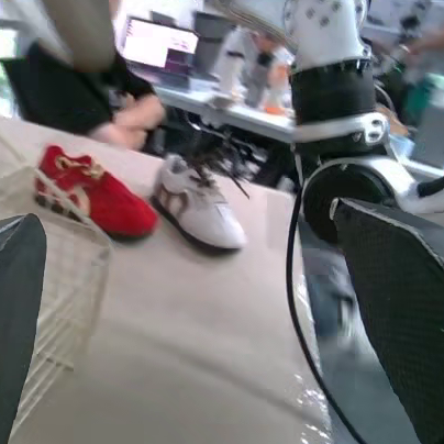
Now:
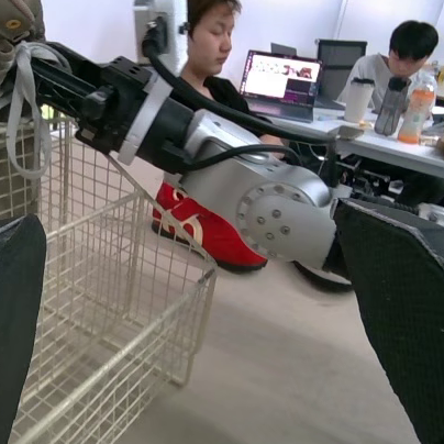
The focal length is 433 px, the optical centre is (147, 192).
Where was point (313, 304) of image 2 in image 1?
[198, 269]
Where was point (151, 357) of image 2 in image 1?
[42, 344]
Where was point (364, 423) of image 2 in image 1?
[249, 378]
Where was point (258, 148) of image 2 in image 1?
moved
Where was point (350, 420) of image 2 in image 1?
[236, 377]
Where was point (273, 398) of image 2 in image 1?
[167, 367]
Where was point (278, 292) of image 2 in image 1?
[165, 260]
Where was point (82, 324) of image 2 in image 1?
out of view
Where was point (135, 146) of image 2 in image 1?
moved
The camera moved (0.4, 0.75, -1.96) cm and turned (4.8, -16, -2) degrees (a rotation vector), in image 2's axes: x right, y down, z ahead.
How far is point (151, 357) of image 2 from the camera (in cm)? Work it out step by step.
Same point in image 1: (42, 344)
Lens distortion: small
Corrected for the turn = (42, 344) rotated by (-4.8, 16, 2) degrees = (158, 379)
Disparity in y = 379 - 357 = 22 px
Pixels from centre = 379 - 192 = 187 px
Depth = (focal length * move down - pixels from centre * move ahead) / disparity = (433 * 0.75 - 187 * (-1.96)) / 22 = (324.75 - (-366.52)) / 22 = 691.27 / 22 = 31.4 cm
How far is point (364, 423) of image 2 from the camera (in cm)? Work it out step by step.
Same point in image 1: (249, 378)
Lens distortion: too large to triangulate
Depth by eye: about 29.1 cm
